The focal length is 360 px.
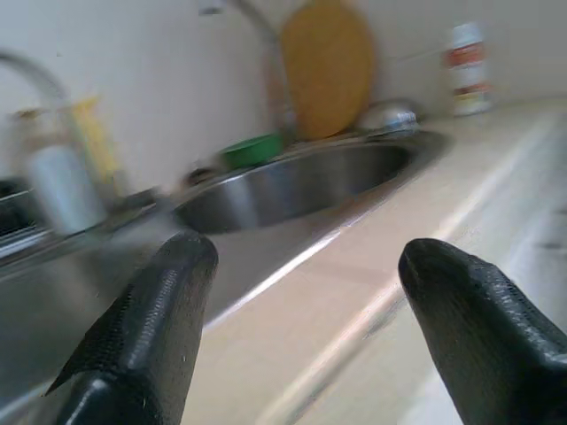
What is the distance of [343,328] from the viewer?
6.69 inches

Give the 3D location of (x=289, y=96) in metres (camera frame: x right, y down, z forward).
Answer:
(0.008, -0.270, 0.836)

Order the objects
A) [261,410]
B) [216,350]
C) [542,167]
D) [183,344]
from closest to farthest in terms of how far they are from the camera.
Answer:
[183,344] < [261,410] < [216,350] < [542,167]

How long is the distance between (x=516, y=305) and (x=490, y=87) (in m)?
0.65

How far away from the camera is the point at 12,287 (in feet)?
1.50

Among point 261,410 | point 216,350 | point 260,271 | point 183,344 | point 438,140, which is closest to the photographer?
point 183,344

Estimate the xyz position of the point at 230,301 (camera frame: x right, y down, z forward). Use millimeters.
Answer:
(-34, 55, 224)

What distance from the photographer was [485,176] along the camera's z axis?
303 millimetres

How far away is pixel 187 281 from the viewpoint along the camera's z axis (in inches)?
3.04

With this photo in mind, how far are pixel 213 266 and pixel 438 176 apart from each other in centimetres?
29.1

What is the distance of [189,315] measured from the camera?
0.08 metres

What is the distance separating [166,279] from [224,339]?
0.409ft

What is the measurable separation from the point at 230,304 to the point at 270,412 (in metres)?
0.09

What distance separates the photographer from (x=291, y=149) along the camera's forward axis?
2.624ft

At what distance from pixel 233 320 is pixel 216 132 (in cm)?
64.4

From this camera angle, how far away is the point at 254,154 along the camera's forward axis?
72.4 centimetres

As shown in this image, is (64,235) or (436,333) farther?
(64,235)

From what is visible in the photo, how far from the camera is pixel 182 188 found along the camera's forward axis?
2.312 feet

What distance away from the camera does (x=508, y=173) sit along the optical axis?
0.31m

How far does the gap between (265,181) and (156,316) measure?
658mm

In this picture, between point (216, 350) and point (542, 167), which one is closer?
point (216, 350)

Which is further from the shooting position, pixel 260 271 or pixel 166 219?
pixel 166 219

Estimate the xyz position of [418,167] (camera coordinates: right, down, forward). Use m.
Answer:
(0.145, -0.049, 0.391)
